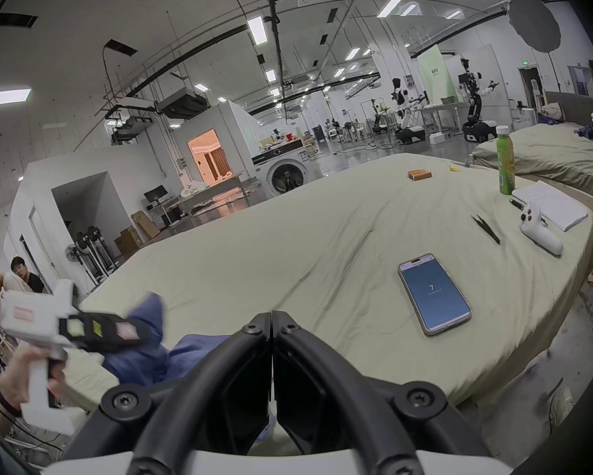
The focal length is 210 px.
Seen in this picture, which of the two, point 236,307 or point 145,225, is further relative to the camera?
point 145,225

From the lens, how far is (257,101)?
7.576 metres

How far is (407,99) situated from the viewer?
361.2 centimetres

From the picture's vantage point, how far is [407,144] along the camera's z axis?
420.3 cm

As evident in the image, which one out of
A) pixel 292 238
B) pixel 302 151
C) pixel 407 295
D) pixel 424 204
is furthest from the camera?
pixel 302 151

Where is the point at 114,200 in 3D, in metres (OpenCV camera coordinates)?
(-5.006, -0.941, 4.240)

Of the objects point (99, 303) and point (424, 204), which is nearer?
point (424, 204)

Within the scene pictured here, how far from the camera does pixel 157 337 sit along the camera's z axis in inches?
8.46

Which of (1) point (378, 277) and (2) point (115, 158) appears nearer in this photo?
(1) point (378, 277)

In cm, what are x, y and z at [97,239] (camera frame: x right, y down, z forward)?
(-420.5, 12.3, 307.8)

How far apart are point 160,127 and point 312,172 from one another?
6385 mm

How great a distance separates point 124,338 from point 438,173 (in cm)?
96.4

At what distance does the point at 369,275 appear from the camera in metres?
0.376

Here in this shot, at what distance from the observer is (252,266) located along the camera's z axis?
56.9 centimetres

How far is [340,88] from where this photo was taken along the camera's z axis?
6.943 m

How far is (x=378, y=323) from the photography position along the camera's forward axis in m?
0.278

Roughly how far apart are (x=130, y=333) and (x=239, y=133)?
732.8 cm

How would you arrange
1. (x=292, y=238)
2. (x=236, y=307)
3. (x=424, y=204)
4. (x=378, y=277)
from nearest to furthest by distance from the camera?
(x=378, y=277)
(x=236, y=307)
(x=424, y=204)
(x=292, y=238)

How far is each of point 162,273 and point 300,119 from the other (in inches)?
329.23

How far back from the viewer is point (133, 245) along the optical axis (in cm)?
457.8

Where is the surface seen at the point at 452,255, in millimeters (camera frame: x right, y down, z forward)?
(287, 36, 318)

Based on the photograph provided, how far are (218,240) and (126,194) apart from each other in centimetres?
584.2

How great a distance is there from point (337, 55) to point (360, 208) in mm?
9491
